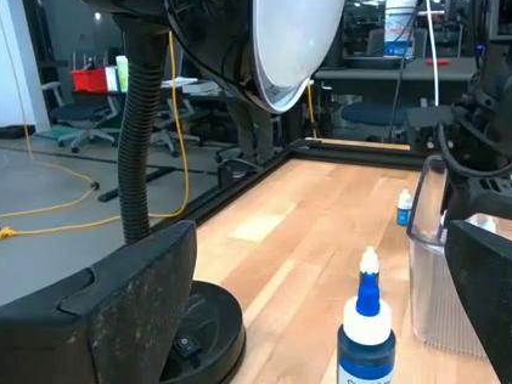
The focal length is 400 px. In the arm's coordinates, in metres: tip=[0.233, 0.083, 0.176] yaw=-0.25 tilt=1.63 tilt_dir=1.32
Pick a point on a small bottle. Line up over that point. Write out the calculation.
Small bottle: at (365, 334)
Where the gripper would land: below the picture
Offset right in the picture ≈ 0.031 m
Offset up in the picture ≈ 0.080 m
Picture right, in the arm's axes = (cos(yaw), sin(yaw)) = (cos(-0.25), sin(-0.25)) = (0.969, -0.247)
Picture up, in the arm's axes = (-sin(yaw), cos(yaw)) = (0.247, 0.969)
Move = offset right · picture right + offset up · picture up = 0.031 · (0.969, -0.247) + 0.080 · (0.247, 0.969) = (0.050, 0.070) m
New position = tip + move = (0.233, 0.083) + (0.050, 0.070) = (0.283, 0.153) m
Distance to move = √(0.050² + 0.070²) = 0.086 m
Already lined up (within 0.02 m)? 0.086 ≥ 0.02, so no
